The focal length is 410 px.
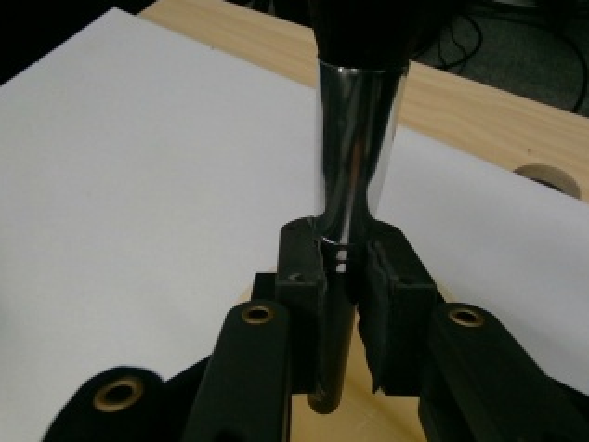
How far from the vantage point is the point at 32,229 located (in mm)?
348

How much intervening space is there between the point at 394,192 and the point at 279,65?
0.22 m

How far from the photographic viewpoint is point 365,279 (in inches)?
3.55

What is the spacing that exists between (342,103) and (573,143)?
0.31 m

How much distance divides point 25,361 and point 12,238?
12.1 centimetres

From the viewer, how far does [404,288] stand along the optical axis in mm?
71

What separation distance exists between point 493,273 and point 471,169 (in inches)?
3.20

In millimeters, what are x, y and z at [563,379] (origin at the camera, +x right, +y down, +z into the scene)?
(139, 82, 206)

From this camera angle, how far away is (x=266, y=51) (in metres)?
0.45

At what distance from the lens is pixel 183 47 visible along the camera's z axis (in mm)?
455

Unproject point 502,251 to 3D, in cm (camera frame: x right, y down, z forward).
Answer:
(13.0, 1.9, 25.0)

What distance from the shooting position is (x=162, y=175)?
35.0 centimetres

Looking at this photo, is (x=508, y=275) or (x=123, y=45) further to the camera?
(x=123, y=45)

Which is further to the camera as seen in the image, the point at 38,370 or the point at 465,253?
the point at 38,370

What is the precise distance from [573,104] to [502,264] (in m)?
1.11

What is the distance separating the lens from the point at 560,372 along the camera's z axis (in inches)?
8.21

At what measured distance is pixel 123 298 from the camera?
29.1 centimetres

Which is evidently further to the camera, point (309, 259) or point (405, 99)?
point (405, 99)

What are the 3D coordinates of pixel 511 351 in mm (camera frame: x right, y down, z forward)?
(32, 19, 58)

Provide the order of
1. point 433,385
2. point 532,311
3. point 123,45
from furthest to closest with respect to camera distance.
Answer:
1. point 123,45
2. point 532,311
3. point 433,385

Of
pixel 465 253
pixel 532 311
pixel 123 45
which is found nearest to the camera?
pixel 532 311

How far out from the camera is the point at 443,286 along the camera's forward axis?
0.24 metres

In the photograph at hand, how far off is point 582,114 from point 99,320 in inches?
49.23
